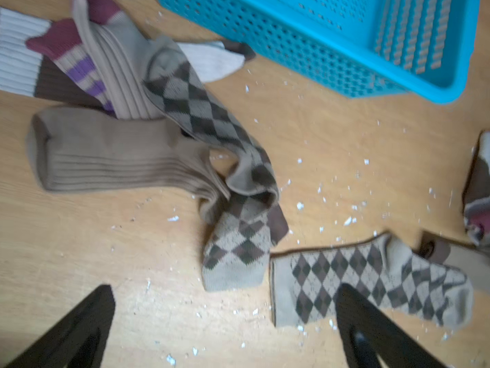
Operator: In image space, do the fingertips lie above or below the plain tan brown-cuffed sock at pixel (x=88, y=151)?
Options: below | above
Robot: below
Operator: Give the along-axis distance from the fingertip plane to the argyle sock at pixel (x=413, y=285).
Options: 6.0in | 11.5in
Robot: 6.0in
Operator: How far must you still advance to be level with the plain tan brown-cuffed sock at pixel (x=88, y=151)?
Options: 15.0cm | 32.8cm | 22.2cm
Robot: 15.0cm
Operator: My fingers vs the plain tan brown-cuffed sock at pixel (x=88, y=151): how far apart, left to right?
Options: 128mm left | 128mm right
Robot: 128mm left
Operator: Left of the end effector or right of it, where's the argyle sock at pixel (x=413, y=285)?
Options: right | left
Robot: right
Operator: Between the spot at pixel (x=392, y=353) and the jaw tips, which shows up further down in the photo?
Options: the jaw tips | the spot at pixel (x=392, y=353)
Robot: the spot at pixel (x=392, y=353)
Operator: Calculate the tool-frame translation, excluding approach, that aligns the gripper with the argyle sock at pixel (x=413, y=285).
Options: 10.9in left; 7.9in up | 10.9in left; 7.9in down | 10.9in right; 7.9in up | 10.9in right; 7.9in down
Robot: 10.9in right; 7.9in down
